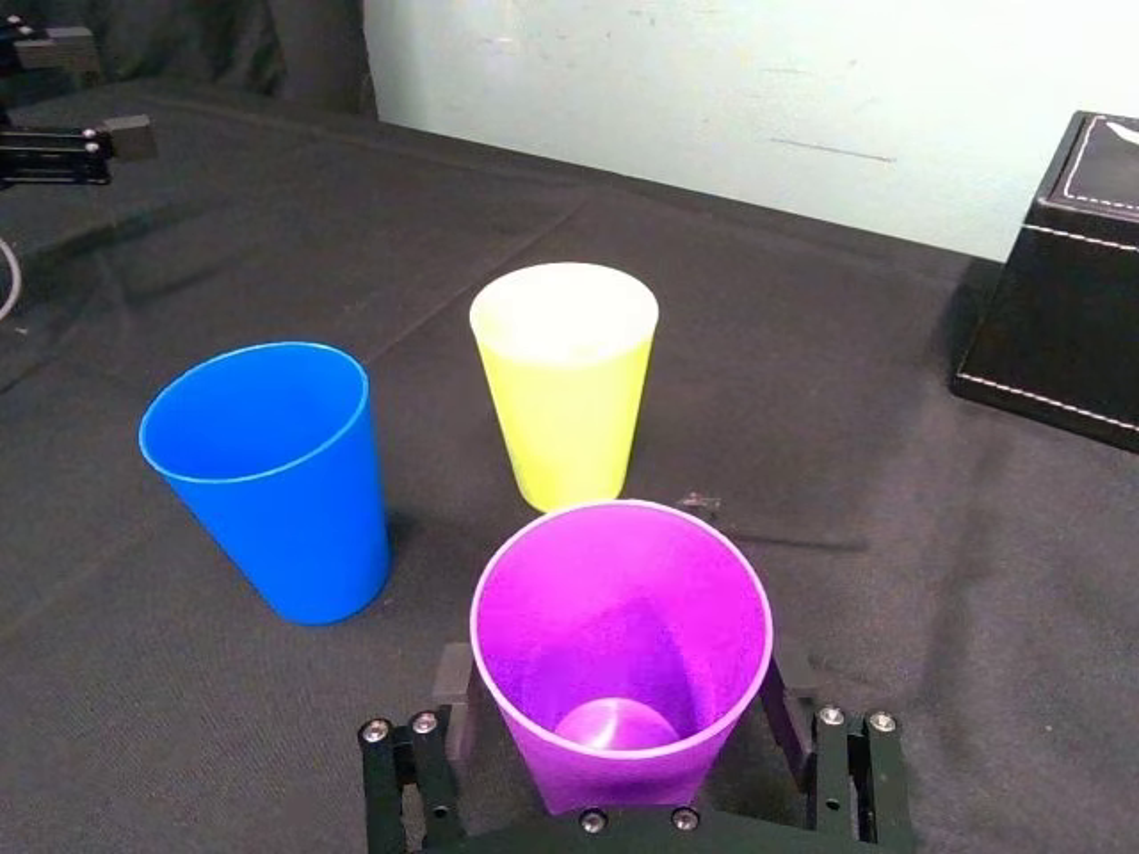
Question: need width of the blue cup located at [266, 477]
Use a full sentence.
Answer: The blue cup located at [266, 477] is approximately 5.9 centimetres in width.

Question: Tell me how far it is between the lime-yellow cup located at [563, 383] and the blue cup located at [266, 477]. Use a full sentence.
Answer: As the crow flies, the lime-yellow cup located at [563, 383] to the blue cup located at [266, 477] is 9.0 centimetres.

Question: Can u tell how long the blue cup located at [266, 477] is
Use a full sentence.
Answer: The maximum extent of the blue cup located at [266, 477] is roughly 9.1 centimetres.

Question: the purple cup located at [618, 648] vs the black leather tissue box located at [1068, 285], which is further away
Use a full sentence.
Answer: Of the pair the purple cup located at [618, 648] and the black leather tissue box located at [1068, 285], the one farther out is the black leather tissue box.

